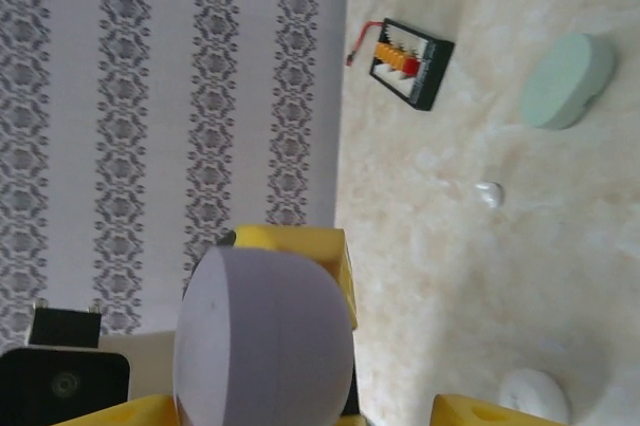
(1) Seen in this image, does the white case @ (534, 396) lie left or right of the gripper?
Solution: right
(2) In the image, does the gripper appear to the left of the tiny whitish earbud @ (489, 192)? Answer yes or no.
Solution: Yes
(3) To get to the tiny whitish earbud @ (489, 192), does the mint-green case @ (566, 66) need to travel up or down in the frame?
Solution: down
